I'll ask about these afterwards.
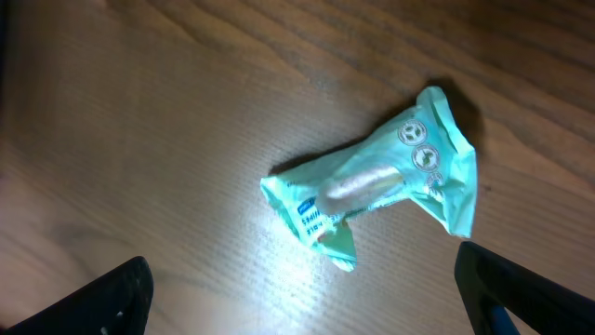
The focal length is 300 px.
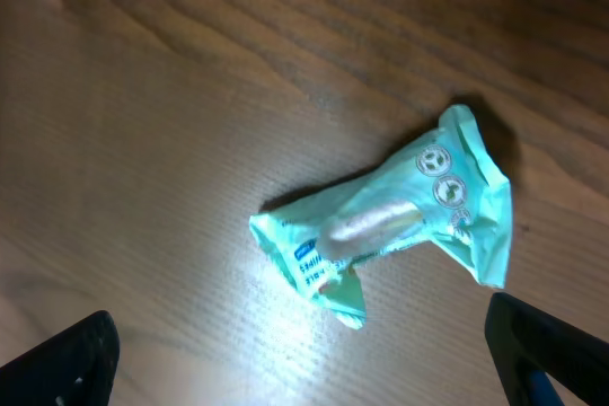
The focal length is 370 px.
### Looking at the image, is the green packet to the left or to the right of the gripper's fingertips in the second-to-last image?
Right.

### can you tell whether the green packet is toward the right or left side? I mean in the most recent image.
Right.

